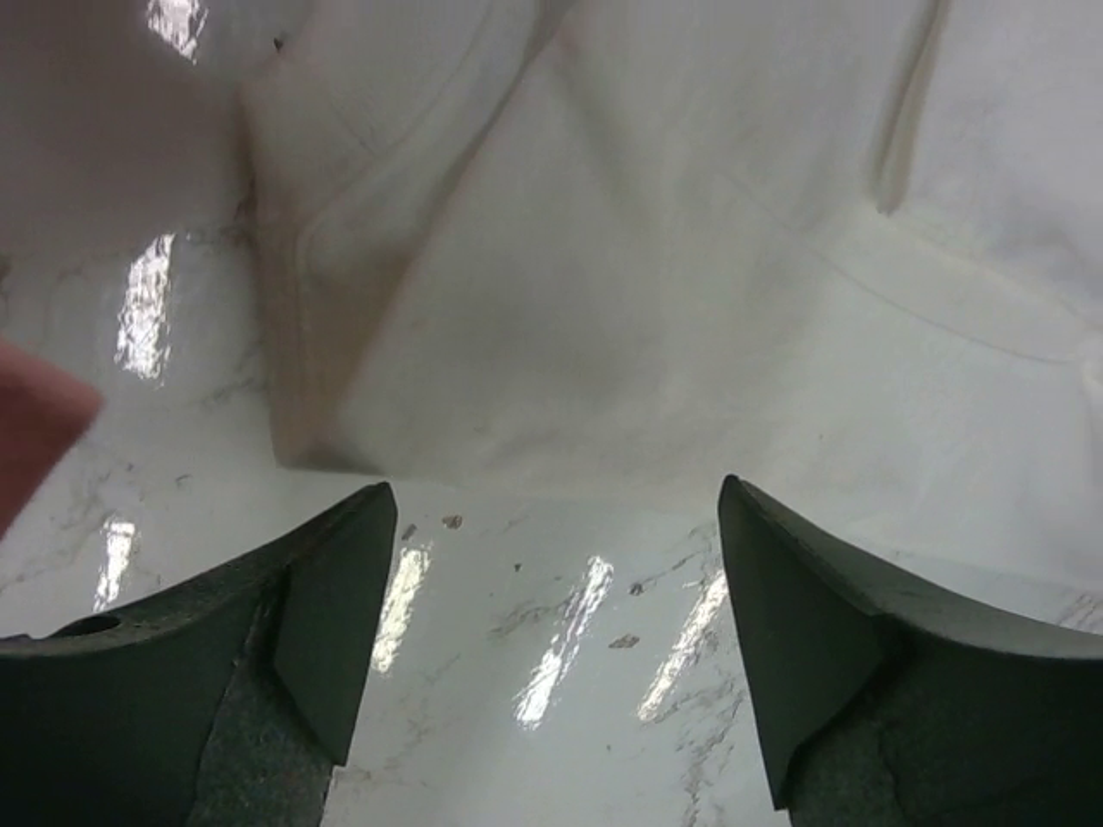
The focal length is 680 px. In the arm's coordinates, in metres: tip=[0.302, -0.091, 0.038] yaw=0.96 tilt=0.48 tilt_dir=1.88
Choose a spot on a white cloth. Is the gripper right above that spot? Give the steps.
White cloth: at (660, 293)
Where the gripper would land: (519, 433)
Gap right in the image ≈ 0.036 m
Gap up in the image ≈ 0.034 m
Image right, in the arm's axes = (cos(yaw), sin(yaw)) = (cos(0.96), sin(0.96)) = (0.574, 0.819)
Image up, in the arm's axes = (-sin(yaw), cos(yaw)) = (-0.819, 0.574)
Move = gap right * image right + gap up * image up = 0.036 * (0.574, 0.819) + 0.034 * (-0.819, 0.574) = (-0.007, 0.049) m
Goal = tip + move = (0.302, -0.091) + (-0.007, 0.049) = (0.295, -0.042) m
Distance to move = sqrt((-0.007)^2 + 0.049^2) = 0.049 m
Lined up (within 0.02 m)? 0.049 >= 0.02, so no
